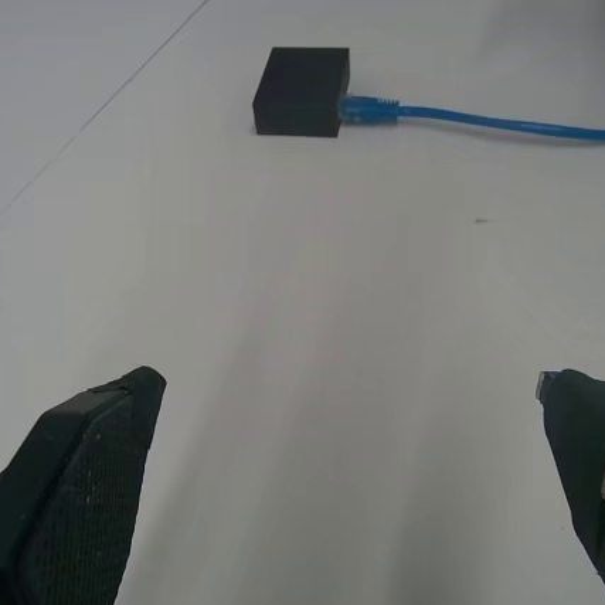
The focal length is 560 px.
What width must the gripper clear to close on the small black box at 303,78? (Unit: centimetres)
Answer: 4.3
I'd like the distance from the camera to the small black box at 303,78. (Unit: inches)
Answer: 10.8
